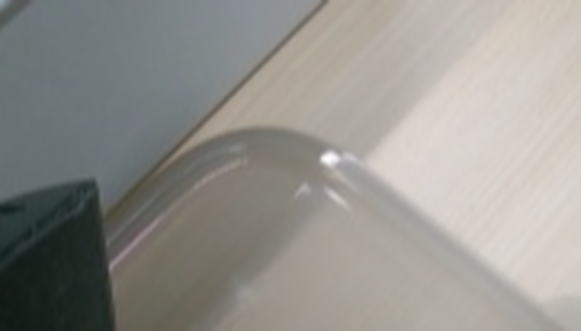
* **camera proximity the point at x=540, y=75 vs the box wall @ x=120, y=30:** the box wall @ x=120, y=30
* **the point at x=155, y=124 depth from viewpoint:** 18.0 centimeters
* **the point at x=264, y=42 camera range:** 19.7 centimeters
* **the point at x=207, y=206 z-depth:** 18.8 centimeters
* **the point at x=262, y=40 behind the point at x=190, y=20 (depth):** 2.9 centimeters
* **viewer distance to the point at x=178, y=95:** 18.0 centimeters
